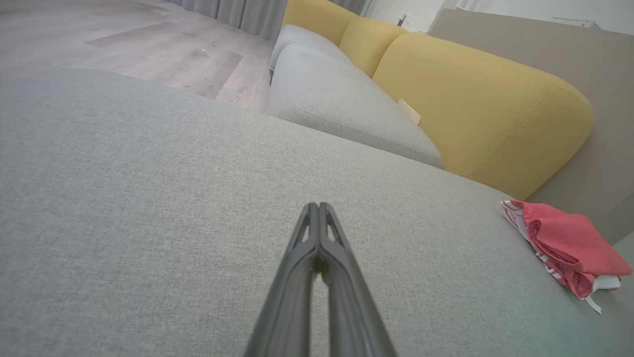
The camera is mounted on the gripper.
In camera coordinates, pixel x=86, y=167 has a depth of 0.198 meters.
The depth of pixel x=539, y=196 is 0.806 meters.
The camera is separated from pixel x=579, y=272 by 0.325 meters.
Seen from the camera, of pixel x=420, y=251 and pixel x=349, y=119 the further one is pixel x=349, y=119.
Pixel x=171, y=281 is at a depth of 0.160 meters.
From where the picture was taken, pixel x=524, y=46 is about 0.986 meters away.
